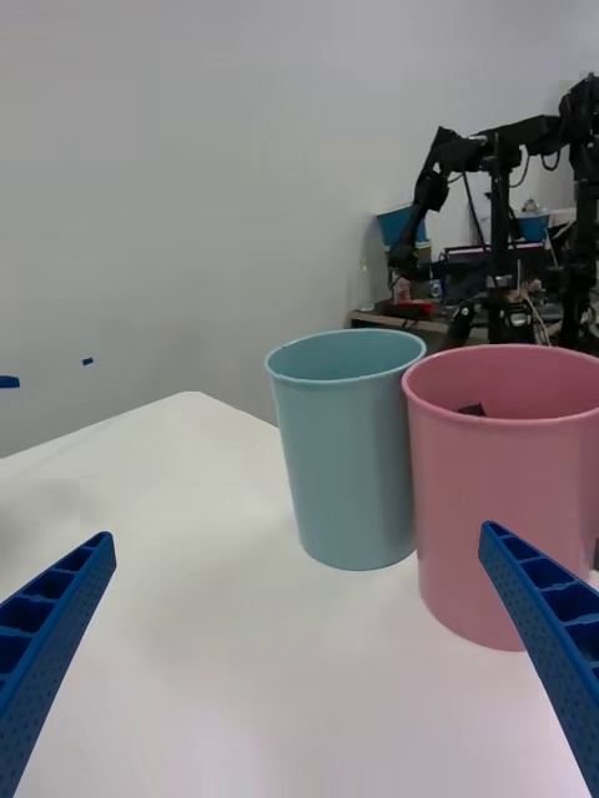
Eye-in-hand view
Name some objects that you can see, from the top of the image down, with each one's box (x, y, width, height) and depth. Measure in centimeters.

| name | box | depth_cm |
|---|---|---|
| blue container | [377, 204, 51, 43] | 191.5 |
| blue container | [518, 214, 31, 29] | 241.7 |
| clear bottle | [358, 258, 16, 54] | 211.5 |
| light blue plastic bin | [266, 329, 160, 241] | 43.6 |
| pink plastic bin | [403, 345, 196, 306] | 32.5 |
| black object | [458, 403, 29, 15] | 46.5 |

